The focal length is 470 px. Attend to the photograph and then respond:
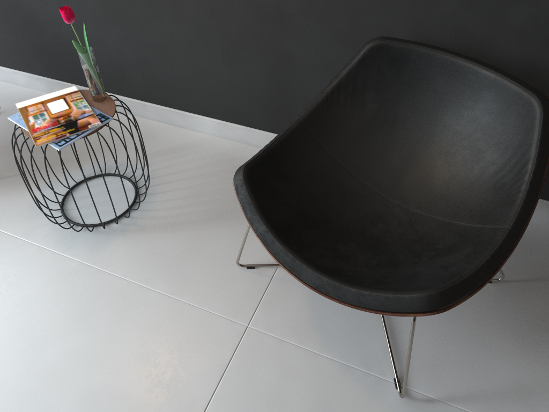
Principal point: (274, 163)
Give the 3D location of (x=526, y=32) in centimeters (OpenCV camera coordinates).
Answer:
(78, -41, 147)

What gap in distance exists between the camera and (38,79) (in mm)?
2568

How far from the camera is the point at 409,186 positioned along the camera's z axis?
1.54m

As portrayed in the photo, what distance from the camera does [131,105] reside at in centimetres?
240

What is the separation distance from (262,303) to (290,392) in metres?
0.31

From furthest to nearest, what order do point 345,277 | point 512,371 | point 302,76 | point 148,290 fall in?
1. point 302,76
2. point 148,290
3. point 512,371
4. point 345,277

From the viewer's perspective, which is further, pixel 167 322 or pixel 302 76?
pixel 302 76

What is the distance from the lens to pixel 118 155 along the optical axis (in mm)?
2195

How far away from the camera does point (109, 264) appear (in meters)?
1.73

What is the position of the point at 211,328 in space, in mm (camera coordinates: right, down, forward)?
(-204, 531, 1531)

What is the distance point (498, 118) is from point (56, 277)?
1564 mm

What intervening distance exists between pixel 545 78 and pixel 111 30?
176 centimetres

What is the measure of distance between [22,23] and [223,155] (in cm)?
123

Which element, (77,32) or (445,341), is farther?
(77,32)

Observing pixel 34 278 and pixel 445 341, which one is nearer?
pixel 445 341

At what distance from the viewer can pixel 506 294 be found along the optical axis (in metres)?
1.61

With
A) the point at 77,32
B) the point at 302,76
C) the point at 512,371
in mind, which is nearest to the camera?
the point at 512,371

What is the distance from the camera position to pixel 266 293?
163 cm

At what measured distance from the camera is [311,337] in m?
1.50

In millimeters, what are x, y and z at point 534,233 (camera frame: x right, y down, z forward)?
(996, 267, 1813)

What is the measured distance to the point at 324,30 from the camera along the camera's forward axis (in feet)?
5.70

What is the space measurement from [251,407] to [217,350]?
0.20m

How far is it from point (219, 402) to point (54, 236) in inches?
36.6
